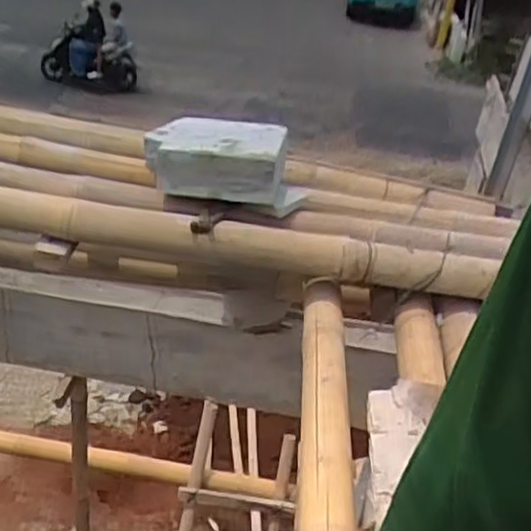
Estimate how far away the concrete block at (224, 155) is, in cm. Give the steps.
Edges: (143, 148), (285, 162)
True size ≈ 23.4 cm
Apparent size = √((285 - 143)² + (162 - 148)²) = 143 px
Focal length ≈ 690 px
Depth = focal length · true size / apparent size = 690 · 23.4 / 143 = 112.9 cm
